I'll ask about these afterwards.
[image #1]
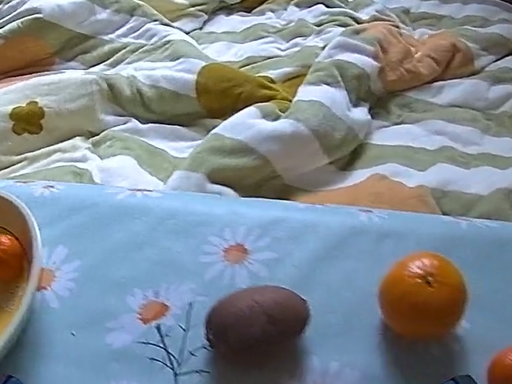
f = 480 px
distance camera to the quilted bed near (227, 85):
0.737 m
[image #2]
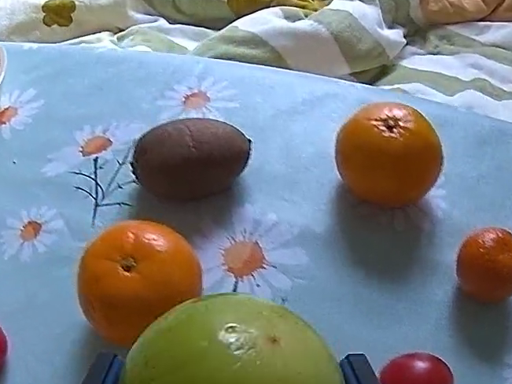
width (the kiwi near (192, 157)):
0.046 m
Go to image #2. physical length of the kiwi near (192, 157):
0.066 m
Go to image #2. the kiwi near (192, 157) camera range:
0.252 m
